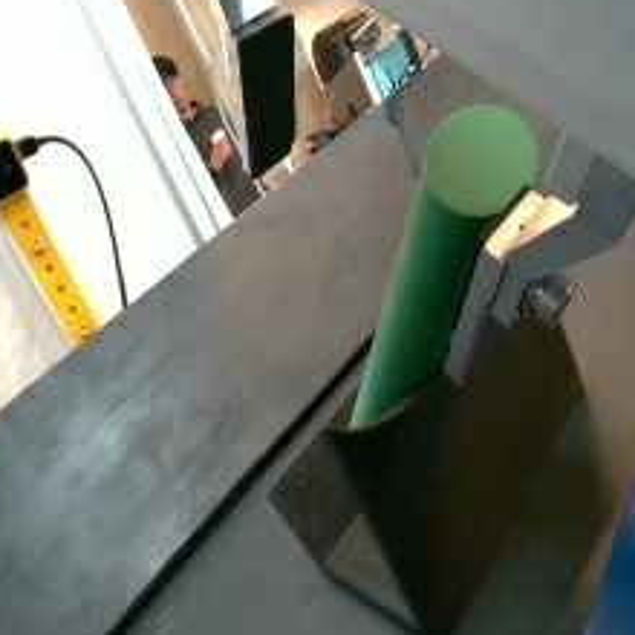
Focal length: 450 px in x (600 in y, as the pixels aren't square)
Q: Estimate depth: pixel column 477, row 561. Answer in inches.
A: Approximately 6.6 in.
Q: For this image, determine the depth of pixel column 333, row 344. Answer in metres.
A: I'd estimate 0.425 m.
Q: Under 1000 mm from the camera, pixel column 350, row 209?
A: Yes.
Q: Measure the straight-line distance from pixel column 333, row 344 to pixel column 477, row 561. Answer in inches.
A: roughly 10.5 in
